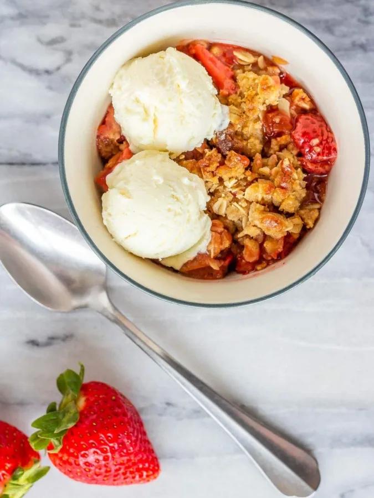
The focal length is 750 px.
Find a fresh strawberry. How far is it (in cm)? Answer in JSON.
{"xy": [96, 435], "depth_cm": 28.6}
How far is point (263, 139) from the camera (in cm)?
28.2
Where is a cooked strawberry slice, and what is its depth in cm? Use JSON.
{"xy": [109, 135], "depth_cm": 28.2}
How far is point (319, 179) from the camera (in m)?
0.283
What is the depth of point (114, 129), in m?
0.282
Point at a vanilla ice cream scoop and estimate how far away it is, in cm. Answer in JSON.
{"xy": [167, 103], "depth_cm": 26.7}
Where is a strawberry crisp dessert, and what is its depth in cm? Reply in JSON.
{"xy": [211, 159], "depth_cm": 27.6}
